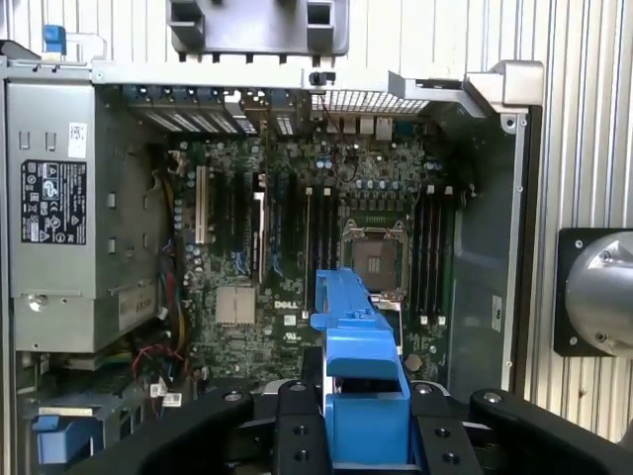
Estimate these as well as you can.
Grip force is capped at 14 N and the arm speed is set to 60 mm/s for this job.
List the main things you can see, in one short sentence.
An open computer case with a circuit board and a power supply, a blue plastic part, a black gripper and a rounded silver metal object.
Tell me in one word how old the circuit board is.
Unknown
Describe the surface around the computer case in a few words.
A light, ridged metal-looking surface
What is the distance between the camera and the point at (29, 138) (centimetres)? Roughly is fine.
Approximately 30 cm.
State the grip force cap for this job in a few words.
14 N
